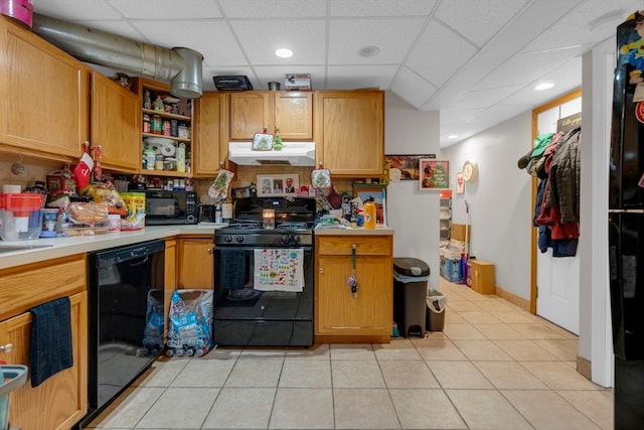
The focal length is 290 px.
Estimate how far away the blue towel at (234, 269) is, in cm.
221.9
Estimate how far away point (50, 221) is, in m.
1.687
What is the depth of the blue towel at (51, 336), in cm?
120.5
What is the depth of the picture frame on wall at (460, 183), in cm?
471.5
